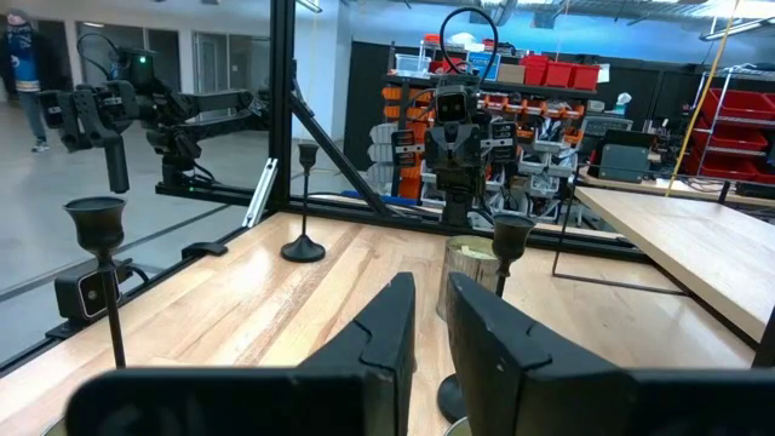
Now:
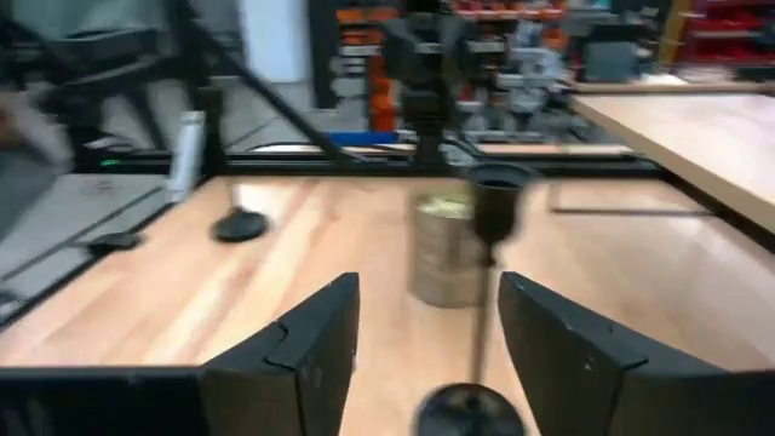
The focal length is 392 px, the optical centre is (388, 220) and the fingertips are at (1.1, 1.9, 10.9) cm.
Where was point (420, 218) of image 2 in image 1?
[451, 257]
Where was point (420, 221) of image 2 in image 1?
[450, 258]
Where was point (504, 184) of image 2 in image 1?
[516, 224]
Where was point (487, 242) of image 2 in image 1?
[504, 259]
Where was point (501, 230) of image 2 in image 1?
[514, 252]
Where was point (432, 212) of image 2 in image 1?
[461, 253]
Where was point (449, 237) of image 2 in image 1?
[471, 272]
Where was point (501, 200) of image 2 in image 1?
[515, 232]
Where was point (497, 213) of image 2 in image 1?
[512, 242]
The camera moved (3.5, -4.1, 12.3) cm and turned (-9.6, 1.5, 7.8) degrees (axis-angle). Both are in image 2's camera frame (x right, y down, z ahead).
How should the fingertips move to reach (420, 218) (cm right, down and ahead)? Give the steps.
Same point in image 1: (451, 257)
Lens distortion: small
Without the rotation = (451, 257) rotated by (9.6, -1.5, -7.8) degrees = (440, 183)
Disparity in y = 183 - 218 = -35 px
Pixels from centre = 183 - 220 = -37 px
Depth = (focal length * move down - pixels from centre * move ahead) / disparity = (392 * (-4.1) - (-37) * 12.3) / (-35) = (-1607.2 - (-455.1)) / (-35) = -1152.1 / (-35) = 32.9 cm
Right of the camera = (x - centre x) * depth / focal length = (420 - 388) * 32.9 / 392 = 2.7 cm
Down from the camera = (y - centre y) * depth / focal length = (218 - 220) * 32.9 / 392 = -0.2 cm
From the fingertips = (right, down, depth) - fingertips = (2.7, -0.2, 32.9) - (1.1, 1.9, 10.9) = (1.6, -2.1, 22.0) cm
Would closing now pinch that exact spot? no
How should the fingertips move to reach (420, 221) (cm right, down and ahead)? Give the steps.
Same point in image 1: (450, 258)
Lens distortion: small
Without the rotation = (450, 258) rotated by (9.6, -1.5, -7.8) degrees = (440, 184)
Disparity in y = 184 - 221 = -37 px
Pixels from centre = 184 - 220 = -36 px
Depth = (focal length * move down - pixels from centre * move ahead) / disparity = (392 * (-4.1) - (-36) * 12.3) / (-37) = (-1607.2 - (-442.8)) / (-37) = -1164.4 / (-37) = 31.5 cm
Right of the camera = (x - centre x) * depth / focal length = (420 - 388) * 31.5 / 392 = 2.6 cm
Down from the camera = (y - centre y) * depth / focal length = (221 - 220) * 31.5 / 392 = 0.1 cm
From the fingertips = (right, down, depth) - fingertips = (2.6, 0.1, 31.5) - (1.1, 1.9, 10.9) = (1.5, -1.8, 20.6) cm
Would closing now pinch that exact spot? no
